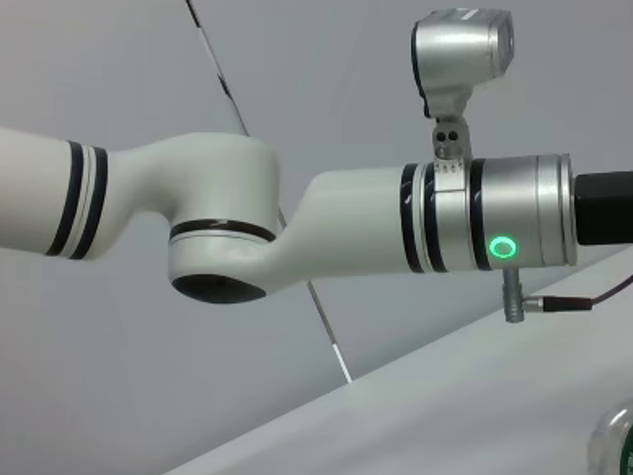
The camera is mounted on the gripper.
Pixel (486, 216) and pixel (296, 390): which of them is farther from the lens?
pixel (296, 390)
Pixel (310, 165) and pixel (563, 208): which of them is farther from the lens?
pixel (310, 165)
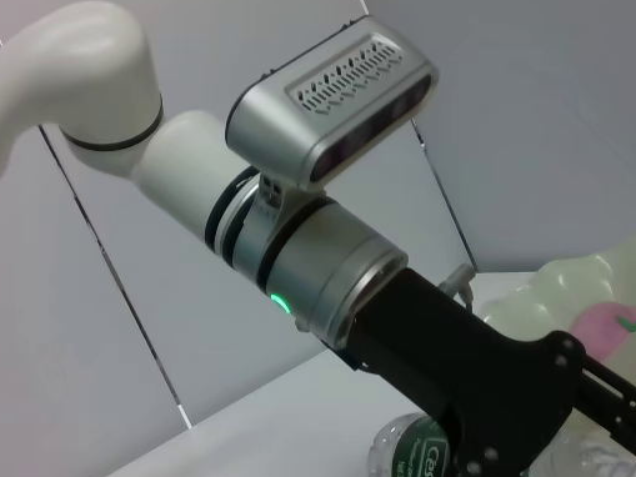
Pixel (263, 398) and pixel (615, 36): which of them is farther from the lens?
pixel (263, 398)
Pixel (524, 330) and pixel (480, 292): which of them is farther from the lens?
pixel (480, 292)
